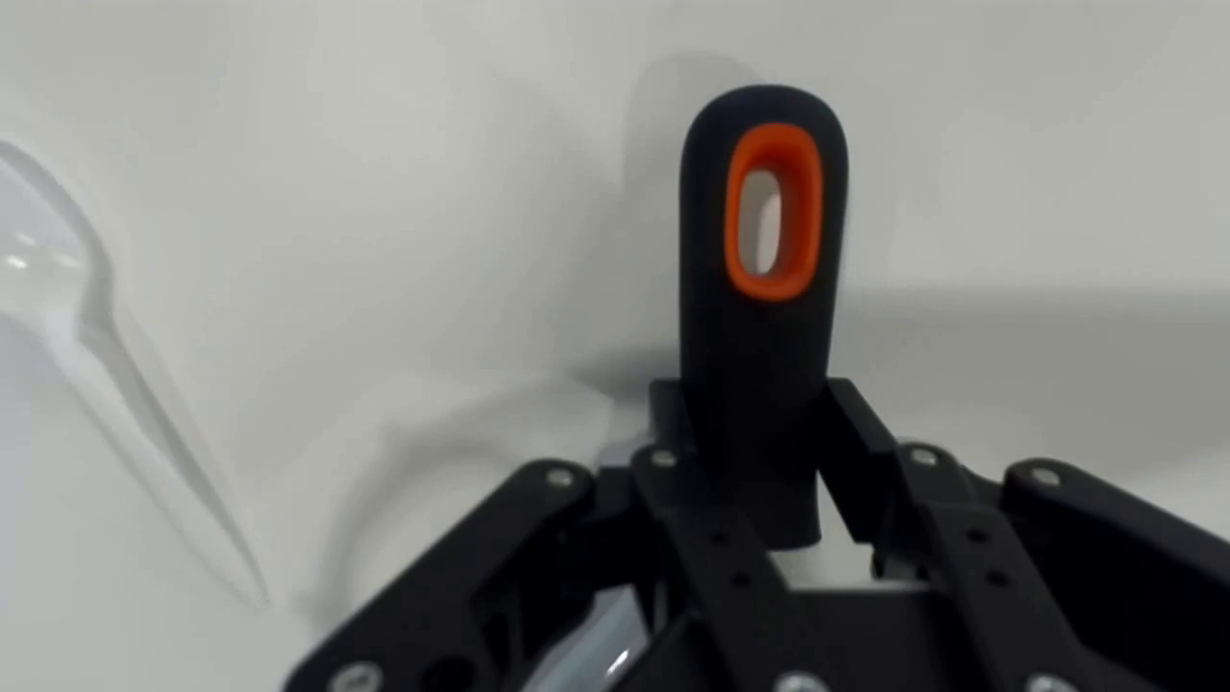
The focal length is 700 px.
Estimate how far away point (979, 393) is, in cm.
20.0
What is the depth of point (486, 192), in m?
0.187
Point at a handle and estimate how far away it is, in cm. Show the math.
Location: (753, 315)
Opposite edges: (680, 309), (831, 321)
Apparent size = √((831 − 680)² + (321 − 309)²) = 151 px
True size ≈ 3.3 cm
Distance = focal length × true size / apparent size = 700 × 3.3 / 151 = 15.3 cm
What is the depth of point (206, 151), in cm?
18.4
